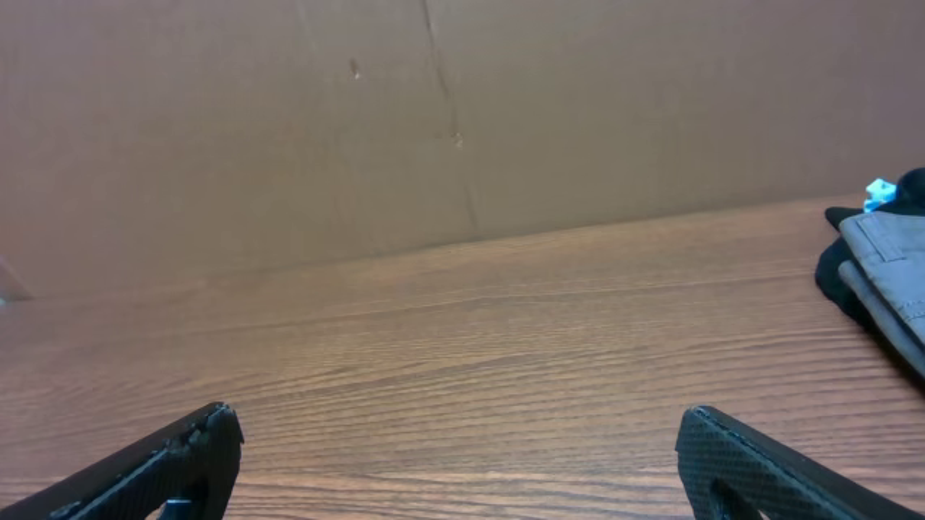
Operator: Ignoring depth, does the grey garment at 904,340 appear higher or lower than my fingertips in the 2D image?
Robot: higher
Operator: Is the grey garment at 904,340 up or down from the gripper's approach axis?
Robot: down
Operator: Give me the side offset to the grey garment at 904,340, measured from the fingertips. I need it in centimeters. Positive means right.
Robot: +28.2
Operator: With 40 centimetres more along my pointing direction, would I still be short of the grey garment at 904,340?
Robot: no
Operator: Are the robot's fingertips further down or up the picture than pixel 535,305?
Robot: down
